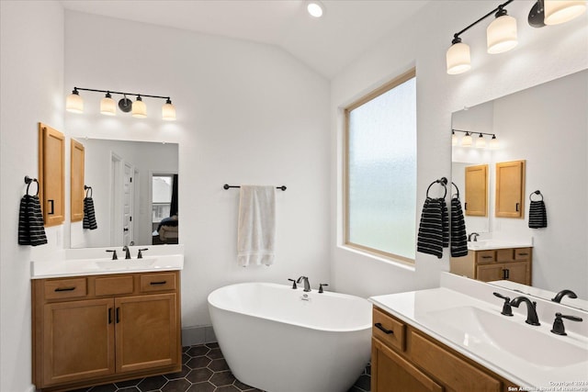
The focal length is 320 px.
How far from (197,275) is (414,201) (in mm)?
2123

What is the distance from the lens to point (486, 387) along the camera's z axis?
1.13 m

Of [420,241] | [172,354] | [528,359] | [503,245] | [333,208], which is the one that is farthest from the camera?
[333,208]

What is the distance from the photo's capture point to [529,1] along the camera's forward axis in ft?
5.02

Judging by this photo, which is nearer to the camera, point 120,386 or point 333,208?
point 120,386

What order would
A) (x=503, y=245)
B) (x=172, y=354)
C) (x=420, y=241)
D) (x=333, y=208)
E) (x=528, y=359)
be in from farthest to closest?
(x=333, y=208) > (x=172, y=354) > (x=420, y=241) > (x=503, y=245) > (x=528, y=359)

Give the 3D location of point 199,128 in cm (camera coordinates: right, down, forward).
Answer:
(-93, -66, 318)

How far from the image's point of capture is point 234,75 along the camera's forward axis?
3.30 m

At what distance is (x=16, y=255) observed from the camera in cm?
208

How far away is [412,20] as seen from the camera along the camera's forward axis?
234 centimetres

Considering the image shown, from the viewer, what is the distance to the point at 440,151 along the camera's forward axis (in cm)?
210

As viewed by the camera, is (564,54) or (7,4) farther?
(7,4)

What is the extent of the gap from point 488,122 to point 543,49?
41 centimetres

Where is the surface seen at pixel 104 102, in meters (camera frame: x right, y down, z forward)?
(-1.62, -0.80, 2.74)

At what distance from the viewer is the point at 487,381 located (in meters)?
1.13

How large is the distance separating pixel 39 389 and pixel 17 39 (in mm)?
2416

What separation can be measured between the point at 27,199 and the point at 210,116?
64.8 inches

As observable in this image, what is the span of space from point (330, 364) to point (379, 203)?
56.1 inches

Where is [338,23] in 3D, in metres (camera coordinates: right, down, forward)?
(0.38, -1.47, 2.73)

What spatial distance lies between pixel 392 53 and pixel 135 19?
7.68 ft

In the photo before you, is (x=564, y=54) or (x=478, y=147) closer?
(x=564, y=54)

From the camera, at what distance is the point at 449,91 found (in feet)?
6.65

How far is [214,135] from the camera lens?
3219mm
